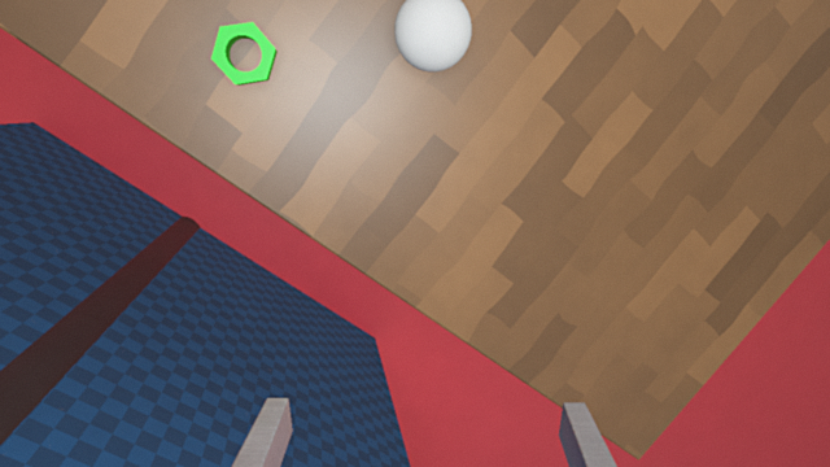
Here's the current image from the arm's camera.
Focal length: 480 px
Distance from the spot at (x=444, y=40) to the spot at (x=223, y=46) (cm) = 15.4 cm
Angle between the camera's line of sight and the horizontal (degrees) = 71 degrees
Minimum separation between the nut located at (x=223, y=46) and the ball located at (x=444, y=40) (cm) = 8.6 cm
